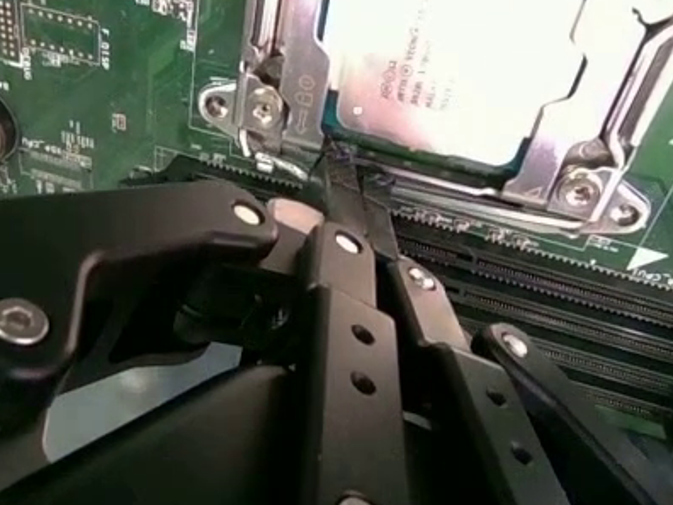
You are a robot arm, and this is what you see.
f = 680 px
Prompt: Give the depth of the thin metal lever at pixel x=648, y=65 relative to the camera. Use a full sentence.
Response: From the look of it, the thin metal lever at pixel x=648, y=65 is 12.7cm from the camera.

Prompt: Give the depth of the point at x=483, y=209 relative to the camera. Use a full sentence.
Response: From the look of it, the point at x=483, y=209 is 15.4cm from the camera.

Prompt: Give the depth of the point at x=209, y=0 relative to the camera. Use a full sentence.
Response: From the look of it, the point at x=209, y=0 is 14.2cm from the camera.

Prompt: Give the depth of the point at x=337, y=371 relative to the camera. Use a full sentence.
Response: From the look of it, the point at x=337, y=371 is 8.2cm from the camera.

